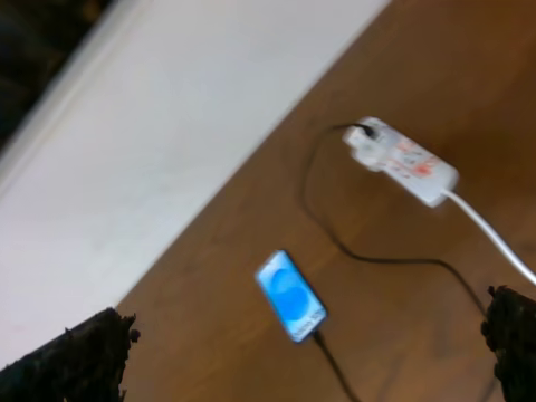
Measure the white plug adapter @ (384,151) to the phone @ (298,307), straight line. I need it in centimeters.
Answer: Approximately 29.0cm
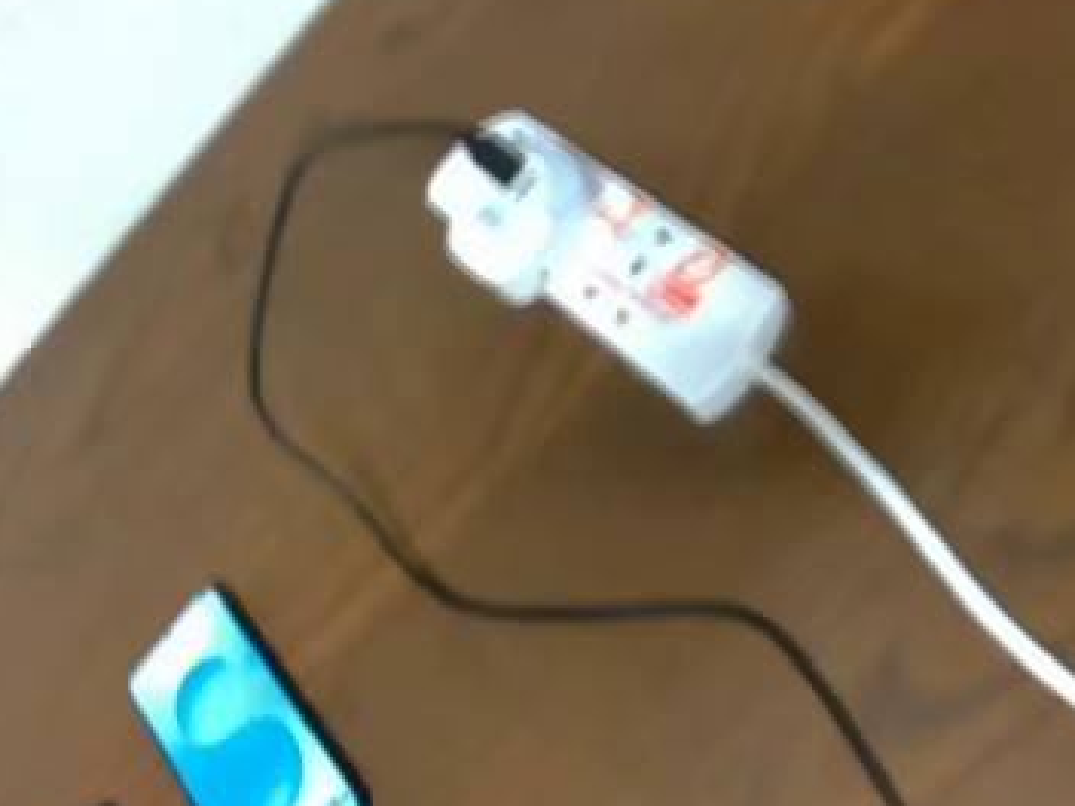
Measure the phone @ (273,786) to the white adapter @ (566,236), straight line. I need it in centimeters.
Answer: Approximately 28.6cm
